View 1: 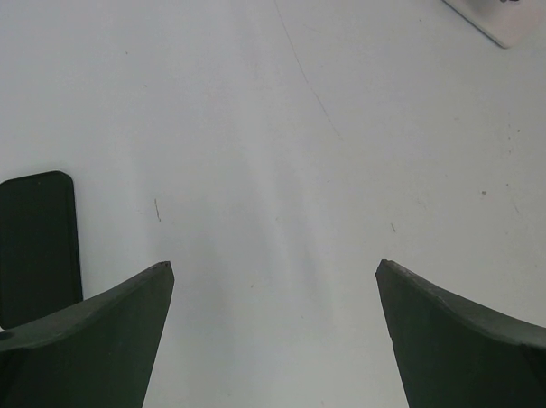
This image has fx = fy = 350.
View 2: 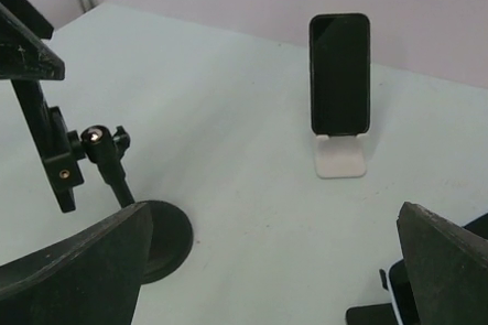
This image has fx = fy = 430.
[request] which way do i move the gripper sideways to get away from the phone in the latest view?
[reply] Left
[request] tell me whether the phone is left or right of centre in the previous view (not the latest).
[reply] Left
